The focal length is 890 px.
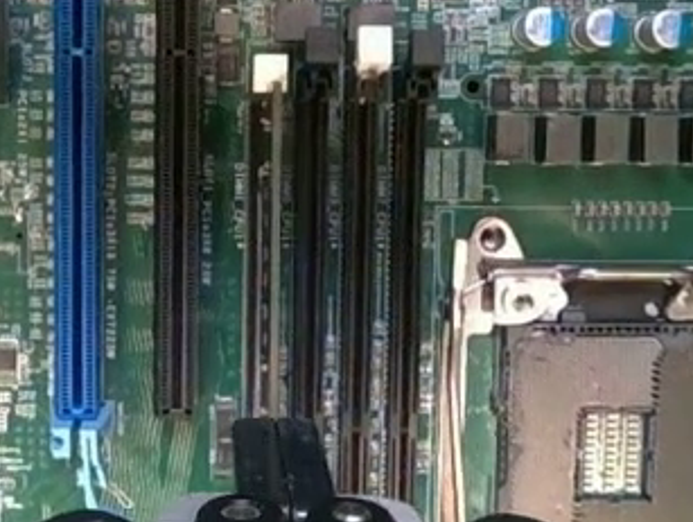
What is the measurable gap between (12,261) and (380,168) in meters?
0.081

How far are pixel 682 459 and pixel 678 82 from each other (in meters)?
0.082

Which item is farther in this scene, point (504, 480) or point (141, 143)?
point (504, 480)

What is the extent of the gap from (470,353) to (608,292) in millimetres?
32

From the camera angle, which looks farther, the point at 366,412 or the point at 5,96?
the point at 366,412

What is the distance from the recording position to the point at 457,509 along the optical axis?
20.3 cm

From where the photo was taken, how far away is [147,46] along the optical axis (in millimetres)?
180

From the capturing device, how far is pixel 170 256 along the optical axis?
0.601 ft

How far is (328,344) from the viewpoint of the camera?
0.636 feet

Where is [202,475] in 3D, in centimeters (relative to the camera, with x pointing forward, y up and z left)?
(19.6, -4.6, 3.2)

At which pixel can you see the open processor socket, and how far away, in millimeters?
(610,419), 207 millimeters

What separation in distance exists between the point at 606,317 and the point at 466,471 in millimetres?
45

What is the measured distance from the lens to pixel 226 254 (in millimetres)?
189

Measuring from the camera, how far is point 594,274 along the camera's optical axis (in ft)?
0.654

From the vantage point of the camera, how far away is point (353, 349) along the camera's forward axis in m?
0.195

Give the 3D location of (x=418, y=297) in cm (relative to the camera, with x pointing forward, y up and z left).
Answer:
(19.5, -0.7, -1.5)

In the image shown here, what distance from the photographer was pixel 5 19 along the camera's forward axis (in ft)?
0.567
